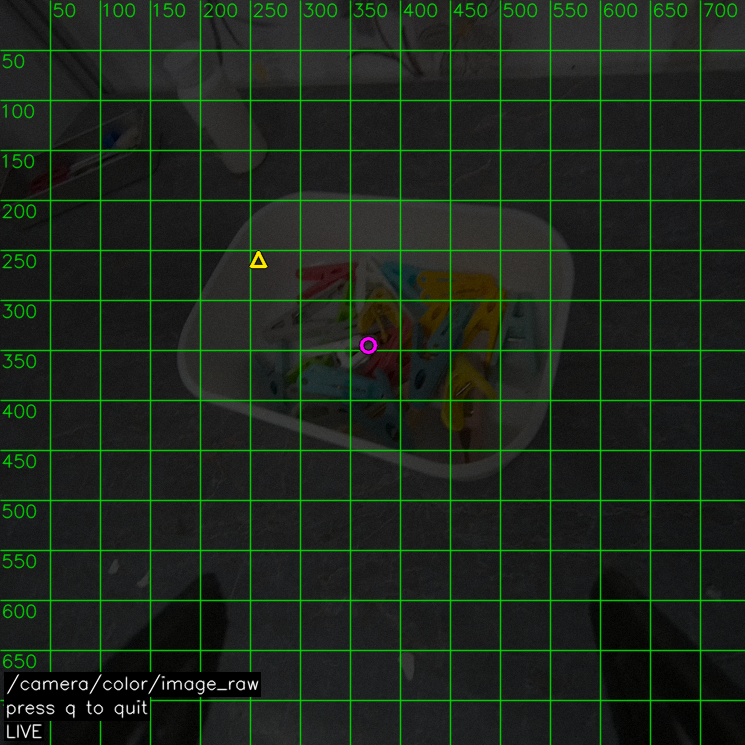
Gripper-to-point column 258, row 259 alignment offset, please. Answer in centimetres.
11.3 centimeters left and 0.7 centimeters up.
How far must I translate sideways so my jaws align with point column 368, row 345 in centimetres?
2.3 centimeters left.
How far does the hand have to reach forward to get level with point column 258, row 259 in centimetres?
About 26.8 centimeters.
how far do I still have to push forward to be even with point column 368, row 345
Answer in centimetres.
About 20.7 centimeters.
